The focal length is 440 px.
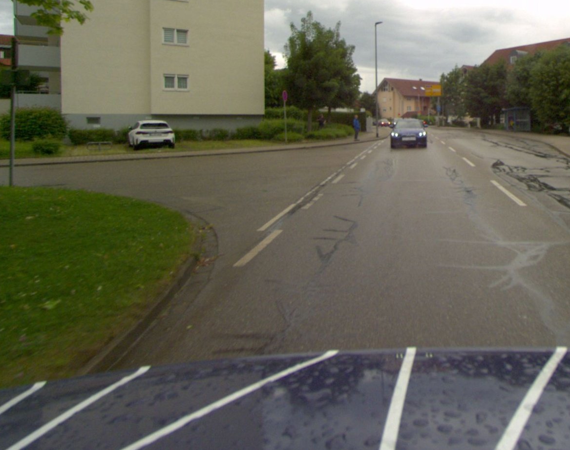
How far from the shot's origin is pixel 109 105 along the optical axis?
94.3 ft

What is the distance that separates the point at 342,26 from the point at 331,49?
9.16 feet

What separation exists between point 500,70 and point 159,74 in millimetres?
40548

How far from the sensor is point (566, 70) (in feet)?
95.3

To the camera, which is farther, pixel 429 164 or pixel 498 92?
pixel 498 92

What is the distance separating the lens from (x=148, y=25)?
29101mm

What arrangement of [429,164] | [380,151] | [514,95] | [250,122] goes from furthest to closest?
[514,95]
[250,122]
[380,151]
[429,164]

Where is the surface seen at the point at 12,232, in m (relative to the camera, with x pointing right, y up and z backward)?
(-3.14, 0.02, -6.75)

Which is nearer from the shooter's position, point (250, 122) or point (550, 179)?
point (550, 179)

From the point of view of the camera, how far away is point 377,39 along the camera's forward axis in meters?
31.3

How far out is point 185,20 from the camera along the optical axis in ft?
92.6

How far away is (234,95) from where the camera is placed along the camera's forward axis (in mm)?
30097

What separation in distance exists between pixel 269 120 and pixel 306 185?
20.1m

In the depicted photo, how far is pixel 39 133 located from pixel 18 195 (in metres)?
17.1

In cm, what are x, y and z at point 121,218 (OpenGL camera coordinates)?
(-236, 19, -804)

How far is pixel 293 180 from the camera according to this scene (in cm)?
1234

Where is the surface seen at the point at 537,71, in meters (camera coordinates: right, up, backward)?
(19.71, 11.71, -30.15)

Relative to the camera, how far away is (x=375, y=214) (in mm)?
7624

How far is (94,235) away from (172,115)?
2446 centimetres

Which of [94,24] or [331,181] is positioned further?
[94,24]

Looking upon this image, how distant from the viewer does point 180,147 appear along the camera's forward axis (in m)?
26.2

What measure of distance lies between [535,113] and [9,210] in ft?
132

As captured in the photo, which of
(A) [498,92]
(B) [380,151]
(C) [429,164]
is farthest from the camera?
(A) [498,92]
